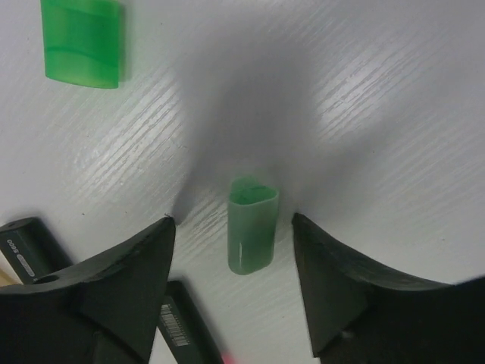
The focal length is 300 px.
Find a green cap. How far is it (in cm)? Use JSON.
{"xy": [81, 28], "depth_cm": 10.3}
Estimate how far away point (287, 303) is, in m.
0.177
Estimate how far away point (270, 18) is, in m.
0.111
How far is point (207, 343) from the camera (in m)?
0.181
